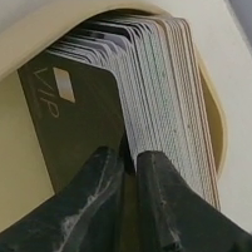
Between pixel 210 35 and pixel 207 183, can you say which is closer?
pixel 207 183

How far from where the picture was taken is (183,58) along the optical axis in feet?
0.510

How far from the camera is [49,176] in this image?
0.696ft

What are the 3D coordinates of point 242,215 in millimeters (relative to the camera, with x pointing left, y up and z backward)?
(-70, -53, -299)

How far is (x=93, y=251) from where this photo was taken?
0.074 m

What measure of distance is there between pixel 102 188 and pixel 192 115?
64 mm

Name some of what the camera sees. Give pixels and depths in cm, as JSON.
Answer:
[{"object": "dark card", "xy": [68, 105], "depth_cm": 16.8}]

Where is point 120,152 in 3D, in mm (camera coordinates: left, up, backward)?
(1, -8, -154)

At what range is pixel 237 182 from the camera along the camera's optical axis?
28.7 cm

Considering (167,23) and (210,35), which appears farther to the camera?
(210,35)

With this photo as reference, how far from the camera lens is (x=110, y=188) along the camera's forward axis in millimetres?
106

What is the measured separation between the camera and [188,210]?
9.3cm

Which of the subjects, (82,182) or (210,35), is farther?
(210,35)

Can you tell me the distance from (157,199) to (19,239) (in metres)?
0.030

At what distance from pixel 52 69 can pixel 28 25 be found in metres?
0.021

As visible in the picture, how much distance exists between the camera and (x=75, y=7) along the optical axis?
164 mm

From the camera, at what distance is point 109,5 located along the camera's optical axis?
15.9 centimetres

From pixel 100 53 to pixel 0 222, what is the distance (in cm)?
9.7
